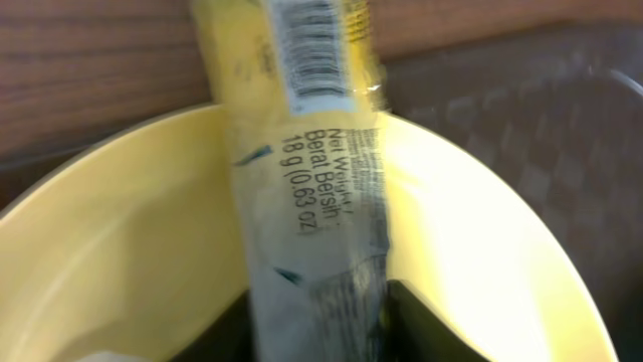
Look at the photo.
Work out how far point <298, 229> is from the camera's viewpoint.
The camera is 0.073 m from point <298, 229>.

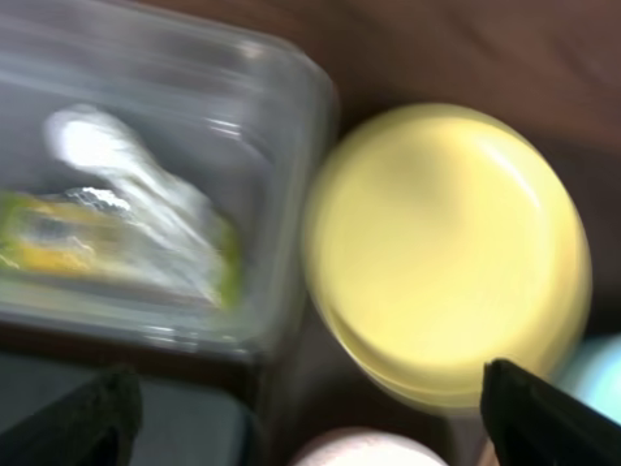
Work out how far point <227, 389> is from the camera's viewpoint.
The camera is 0.261 m from point <227, 389>.

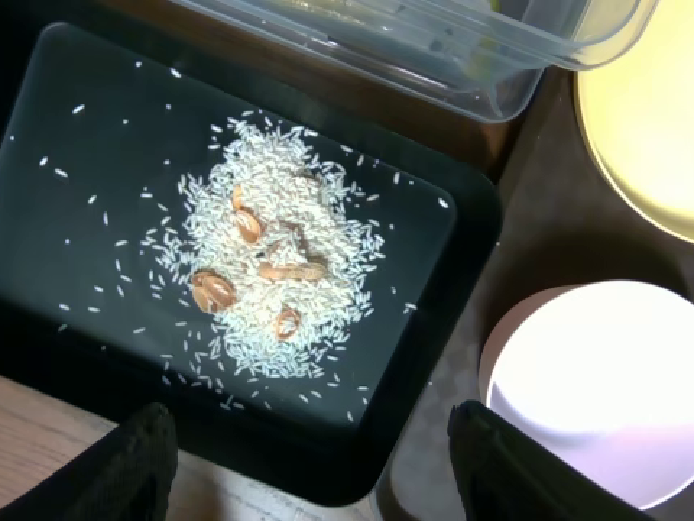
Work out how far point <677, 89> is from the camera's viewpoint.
The camera is 0.268 m from point <677, 89>.

